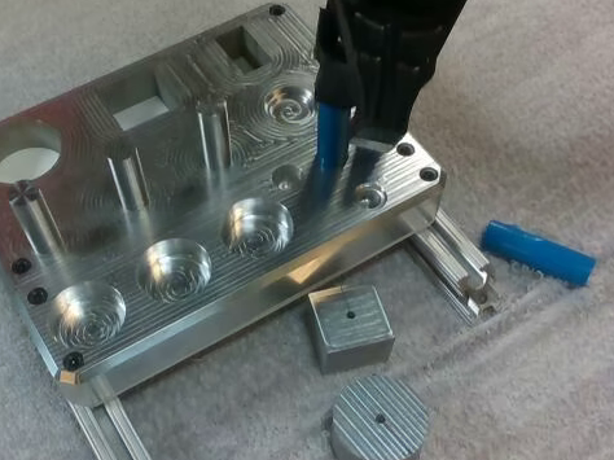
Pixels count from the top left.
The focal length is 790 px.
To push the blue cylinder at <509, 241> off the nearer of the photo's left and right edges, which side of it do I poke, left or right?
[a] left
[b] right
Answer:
a
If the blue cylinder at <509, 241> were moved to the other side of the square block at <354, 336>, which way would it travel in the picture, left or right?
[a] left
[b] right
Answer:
a
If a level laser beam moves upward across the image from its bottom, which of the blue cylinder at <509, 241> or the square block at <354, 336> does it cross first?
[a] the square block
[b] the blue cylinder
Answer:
a
